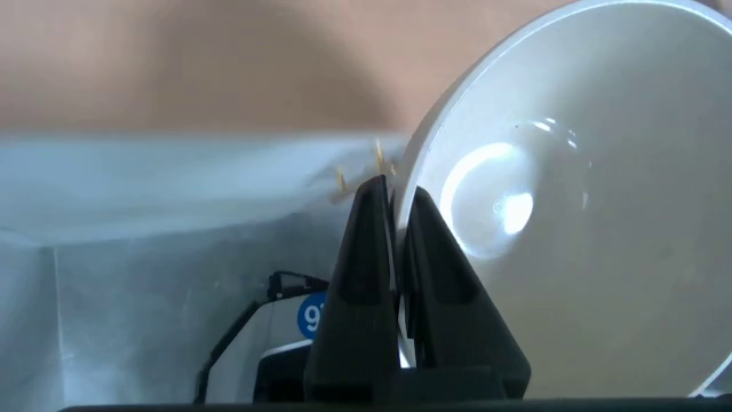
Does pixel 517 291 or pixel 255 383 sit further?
pixel 255 383

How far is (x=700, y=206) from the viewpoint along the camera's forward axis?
149 millimetres

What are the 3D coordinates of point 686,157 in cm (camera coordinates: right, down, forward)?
(13.1, -2.2, 14.9)

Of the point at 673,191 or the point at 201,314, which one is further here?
the point at 201,314

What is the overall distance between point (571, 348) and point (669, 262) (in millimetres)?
56

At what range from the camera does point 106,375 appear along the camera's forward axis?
0.759m

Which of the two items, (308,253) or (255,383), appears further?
(308,253)

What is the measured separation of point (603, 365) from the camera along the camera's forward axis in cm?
15.3

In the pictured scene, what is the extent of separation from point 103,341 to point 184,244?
0.247m

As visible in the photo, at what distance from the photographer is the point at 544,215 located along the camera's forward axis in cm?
17.9

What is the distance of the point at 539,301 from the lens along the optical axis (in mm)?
172

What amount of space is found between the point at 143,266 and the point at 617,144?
88.2 cm

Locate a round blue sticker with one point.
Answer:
[311, 317]

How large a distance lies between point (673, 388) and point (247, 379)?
0.680 m

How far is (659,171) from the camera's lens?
0.516ft

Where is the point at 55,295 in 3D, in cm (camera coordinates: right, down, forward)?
(-60.0, 16.4, 71.9)

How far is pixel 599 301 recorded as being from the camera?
166 mm

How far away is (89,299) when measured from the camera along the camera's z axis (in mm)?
754
